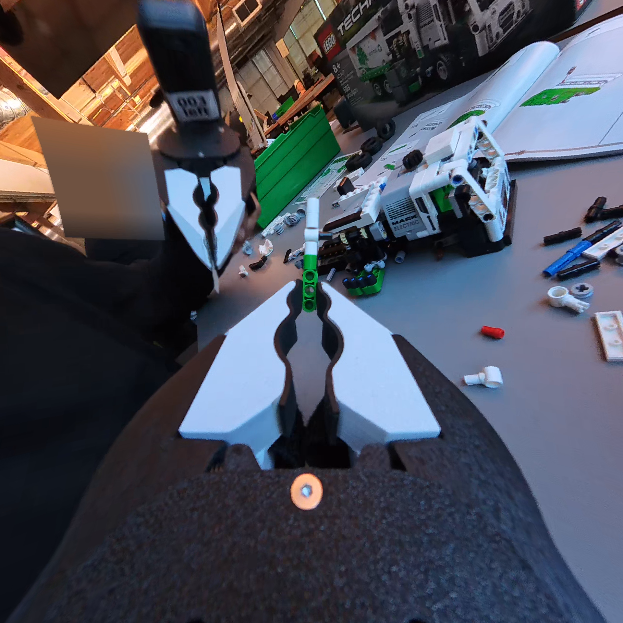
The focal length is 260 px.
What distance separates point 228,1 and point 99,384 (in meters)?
7.366

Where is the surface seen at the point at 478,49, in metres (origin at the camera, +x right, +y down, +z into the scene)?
(0.232, -0.364, 0.363)

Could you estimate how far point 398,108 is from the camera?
0.496 m

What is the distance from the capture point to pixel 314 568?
0.134ft

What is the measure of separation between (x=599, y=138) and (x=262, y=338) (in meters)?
0.261

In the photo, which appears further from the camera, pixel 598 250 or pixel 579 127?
pixel 579 127

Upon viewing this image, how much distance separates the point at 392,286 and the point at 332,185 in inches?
14.00

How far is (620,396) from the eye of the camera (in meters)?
0.102

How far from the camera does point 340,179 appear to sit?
468 millimetres

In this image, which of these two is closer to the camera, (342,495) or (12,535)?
(342,495)

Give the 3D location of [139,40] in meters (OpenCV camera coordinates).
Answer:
(-2.835, -4.459, 4.305)

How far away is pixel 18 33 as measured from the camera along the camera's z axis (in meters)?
2.533

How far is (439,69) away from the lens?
408mm

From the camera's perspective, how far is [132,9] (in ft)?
9.749

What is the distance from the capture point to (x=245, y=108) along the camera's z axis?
1072mm

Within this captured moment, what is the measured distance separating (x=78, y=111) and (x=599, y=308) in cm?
653.0
